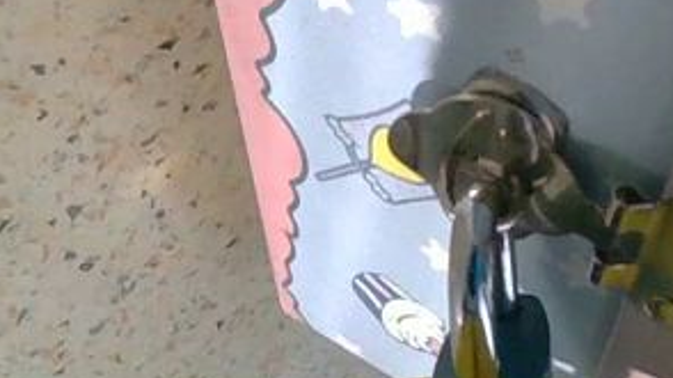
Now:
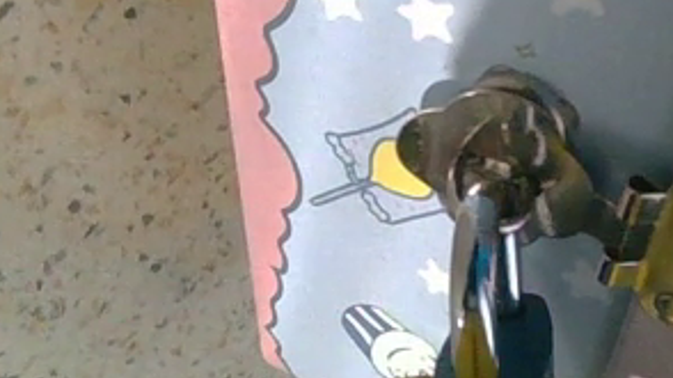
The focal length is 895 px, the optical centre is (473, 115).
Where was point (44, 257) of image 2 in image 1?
out of view
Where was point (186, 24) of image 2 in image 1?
out of view
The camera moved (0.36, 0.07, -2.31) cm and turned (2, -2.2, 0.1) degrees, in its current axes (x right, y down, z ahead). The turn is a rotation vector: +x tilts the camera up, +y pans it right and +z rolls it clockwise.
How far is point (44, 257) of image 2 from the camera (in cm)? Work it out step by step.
Same point in image 1: out of view, so can't triangulate
Depth ≈ 13.7 cm
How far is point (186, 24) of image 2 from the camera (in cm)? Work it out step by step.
Same point in image 1: out of view, so can't triangulate
Depth ≈ 13.8 cm
